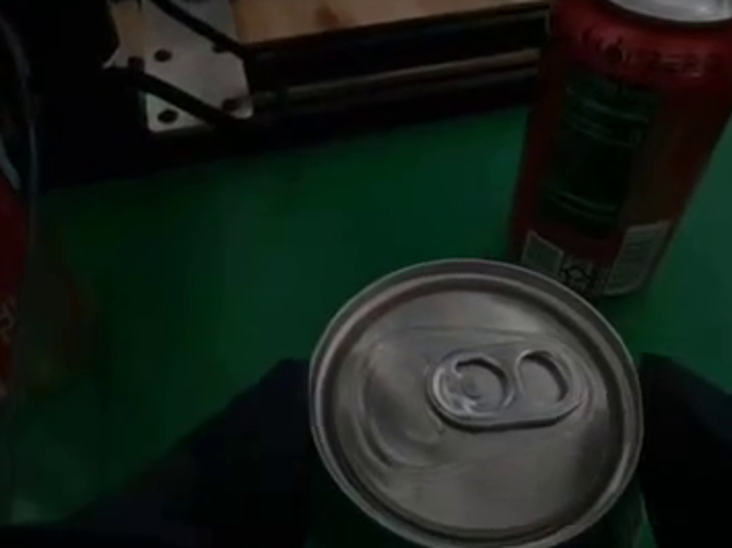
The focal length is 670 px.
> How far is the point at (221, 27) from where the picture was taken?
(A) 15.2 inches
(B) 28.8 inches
A
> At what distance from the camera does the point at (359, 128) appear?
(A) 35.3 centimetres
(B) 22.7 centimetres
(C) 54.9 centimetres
A
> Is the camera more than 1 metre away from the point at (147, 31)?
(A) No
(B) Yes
A
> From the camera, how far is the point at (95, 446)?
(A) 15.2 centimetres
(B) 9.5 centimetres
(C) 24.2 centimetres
C
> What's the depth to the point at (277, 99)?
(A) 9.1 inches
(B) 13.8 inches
B
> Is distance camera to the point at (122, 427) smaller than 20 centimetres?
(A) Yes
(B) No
B
